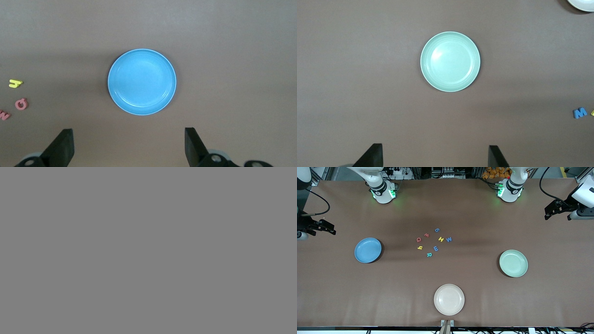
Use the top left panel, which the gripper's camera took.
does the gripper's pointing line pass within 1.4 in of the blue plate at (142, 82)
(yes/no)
no
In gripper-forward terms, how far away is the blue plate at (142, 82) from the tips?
approximately 0.396 m
